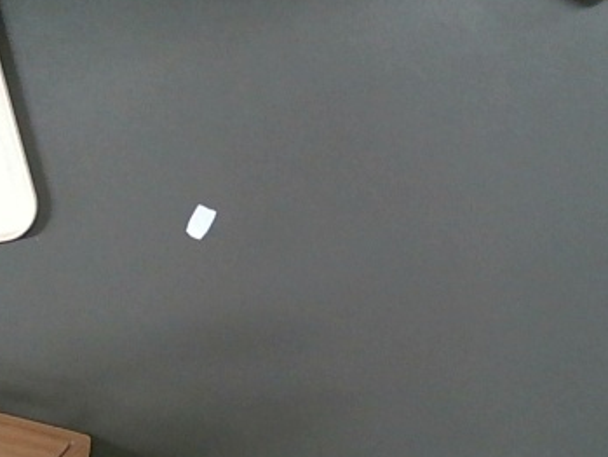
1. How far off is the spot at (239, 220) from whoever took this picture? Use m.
about 0.587 m
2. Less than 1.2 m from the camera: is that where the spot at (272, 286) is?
yes
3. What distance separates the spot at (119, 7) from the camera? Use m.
about 0.566 m
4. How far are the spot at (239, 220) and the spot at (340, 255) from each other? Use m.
about 0.093 m
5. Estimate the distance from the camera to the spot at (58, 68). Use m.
about 0.578 m
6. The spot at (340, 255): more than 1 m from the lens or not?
no
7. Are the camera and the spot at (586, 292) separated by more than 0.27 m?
yes
